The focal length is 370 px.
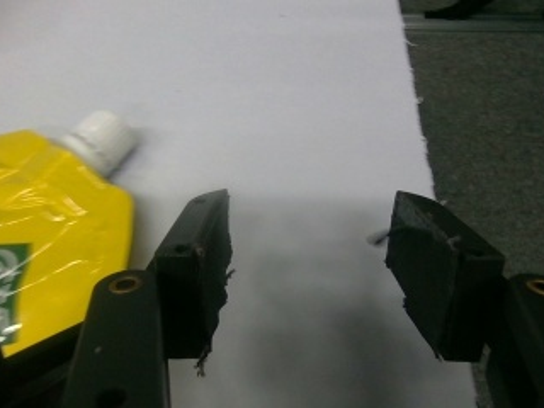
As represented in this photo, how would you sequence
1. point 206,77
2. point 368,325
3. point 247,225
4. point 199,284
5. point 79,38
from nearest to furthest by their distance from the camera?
point 199,284, point 368,325, point 247,225, point 206,77, point 79,38

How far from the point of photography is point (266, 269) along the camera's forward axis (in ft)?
0.423

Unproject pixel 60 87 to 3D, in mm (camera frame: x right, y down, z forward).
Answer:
(-104, -57, 181)

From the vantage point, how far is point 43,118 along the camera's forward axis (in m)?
0.171

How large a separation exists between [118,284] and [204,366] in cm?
5.8

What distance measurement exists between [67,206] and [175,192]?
0.038m

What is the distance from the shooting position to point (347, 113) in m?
0.161

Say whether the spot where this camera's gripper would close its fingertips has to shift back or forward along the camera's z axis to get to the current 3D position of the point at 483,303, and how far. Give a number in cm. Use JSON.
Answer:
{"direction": "back", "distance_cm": 4.2}

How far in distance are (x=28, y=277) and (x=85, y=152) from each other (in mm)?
47

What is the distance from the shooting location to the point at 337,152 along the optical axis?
0.496 ft

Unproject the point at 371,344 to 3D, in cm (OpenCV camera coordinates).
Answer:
(3.1, 4.4, 11.5)

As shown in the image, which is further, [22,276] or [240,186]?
[240,186]

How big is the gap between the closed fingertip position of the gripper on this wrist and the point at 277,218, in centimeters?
2.7

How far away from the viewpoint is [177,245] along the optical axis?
0.075 m

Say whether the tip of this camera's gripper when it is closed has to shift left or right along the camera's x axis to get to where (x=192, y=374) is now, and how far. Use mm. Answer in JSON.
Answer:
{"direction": "left", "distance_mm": 34}

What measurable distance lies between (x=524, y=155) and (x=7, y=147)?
1052mm

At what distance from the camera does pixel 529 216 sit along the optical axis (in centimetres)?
82.2

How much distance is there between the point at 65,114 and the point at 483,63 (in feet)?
3.906

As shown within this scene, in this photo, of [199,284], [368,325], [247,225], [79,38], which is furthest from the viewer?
[79,38]

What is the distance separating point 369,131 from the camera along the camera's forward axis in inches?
6.12

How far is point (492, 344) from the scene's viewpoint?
0.069m

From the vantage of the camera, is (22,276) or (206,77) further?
(206,77)

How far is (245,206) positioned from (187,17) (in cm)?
12.6

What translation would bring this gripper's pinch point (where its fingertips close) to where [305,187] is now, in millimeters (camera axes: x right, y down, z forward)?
(4, -13, 32)

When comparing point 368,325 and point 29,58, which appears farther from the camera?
point 29,58

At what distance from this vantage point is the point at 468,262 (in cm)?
6.9

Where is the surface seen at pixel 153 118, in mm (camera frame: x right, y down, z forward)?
(-53, -39, 167)
